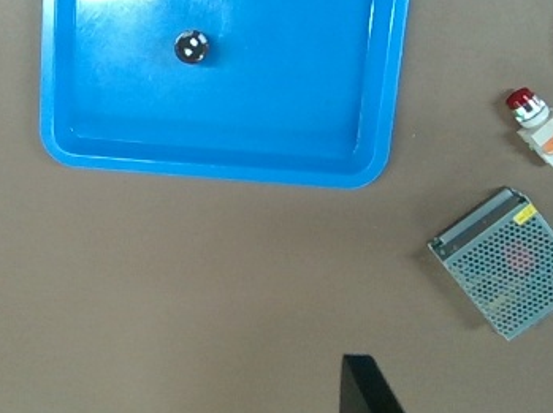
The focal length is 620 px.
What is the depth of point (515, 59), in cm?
58.7
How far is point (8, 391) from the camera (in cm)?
67.0
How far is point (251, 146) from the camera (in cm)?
61.0
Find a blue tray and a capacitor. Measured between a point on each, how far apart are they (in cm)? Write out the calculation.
Blue tray: at (305, 103), depth ≈ 60.1 cm
Capacitor: at (194, 48), depth ≈ 54.9 cm
Gap in the image plane ≈ 11.7 cm
Depth gap = 60.1 − 54.9 = 5.2 cm
Distance = √(gap in the image plane² + depth gap²) = √(11.7² + 5.2²) = 12.8 cm
